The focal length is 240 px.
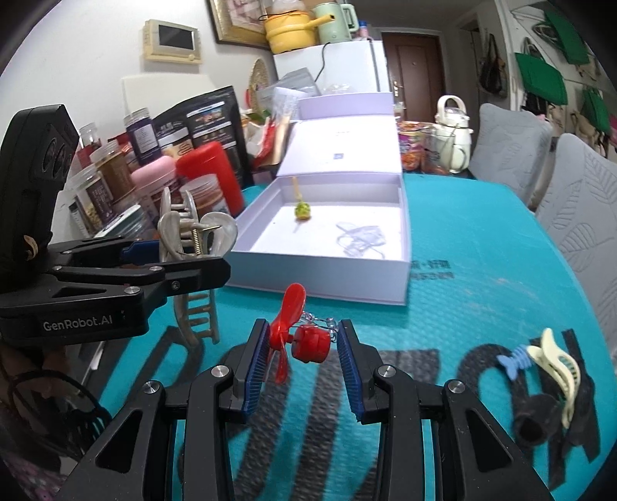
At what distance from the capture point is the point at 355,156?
38.4 centimetres

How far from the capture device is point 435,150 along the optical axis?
0.435 m

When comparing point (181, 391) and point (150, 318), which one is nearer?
point (181, 391)

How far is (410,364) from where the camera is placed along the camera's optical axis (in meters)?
0.177

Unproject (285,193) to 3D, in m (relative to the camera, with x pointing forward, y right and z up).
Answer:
(0.431, -0.033, 0.130)

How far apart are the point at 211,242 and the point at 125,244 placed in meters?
0.072

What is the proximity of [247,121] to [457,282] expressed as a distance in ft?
2.354

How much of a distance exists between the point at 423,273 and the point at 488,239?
13.7 cm

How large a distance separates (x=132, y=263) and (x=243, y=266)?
5.29 inches

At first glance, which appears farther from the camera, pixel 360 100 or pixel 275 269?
pixel 360 100

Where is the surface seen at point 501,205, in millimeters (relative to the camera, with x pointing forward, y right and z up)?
(310, 359, 104)

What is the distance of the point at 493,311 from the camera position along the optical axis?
0.189 meters

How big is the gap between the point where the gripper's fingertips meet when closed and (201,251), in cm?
8.0

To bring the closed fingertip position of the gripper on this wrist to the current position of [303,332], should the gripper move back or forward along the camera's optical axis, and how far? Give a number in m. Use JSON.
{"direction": "back", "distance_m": 0.023}

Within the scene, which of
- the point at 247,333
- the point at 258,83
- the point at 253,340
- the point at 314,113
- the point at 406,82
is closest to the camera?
the point at 253,340

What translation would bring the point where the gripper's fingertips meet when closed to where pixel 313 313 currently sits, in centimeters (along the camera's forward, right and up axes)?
(11.3, 0.9, -1.6)

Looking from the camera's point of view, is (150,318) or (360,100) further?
(360,100)

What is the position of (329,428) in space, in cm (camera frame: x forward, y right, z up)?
(15.0, 2.0, -12.7)

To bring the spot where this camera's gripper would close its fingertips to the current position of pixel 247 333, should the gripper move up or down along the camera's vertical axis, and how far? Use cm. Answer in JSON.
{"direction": "down", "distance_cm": 3.8}

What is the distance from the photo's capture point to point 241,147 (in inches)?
18.69

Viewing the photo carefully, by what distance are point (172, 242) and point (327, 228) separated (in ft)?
0.848

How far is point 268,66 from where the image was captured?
89.7 centimetres

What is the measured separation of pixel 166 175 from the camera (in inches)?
14.63

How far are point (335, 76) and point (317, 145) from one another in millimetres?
713

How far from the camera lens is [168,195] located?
0.509 feet

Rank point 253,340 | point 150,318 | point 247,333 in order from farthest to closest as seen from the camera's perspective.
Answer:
1. point 150,318
2. point 247,333
3. point 253,340

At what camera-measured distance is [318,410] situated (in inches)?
6.43
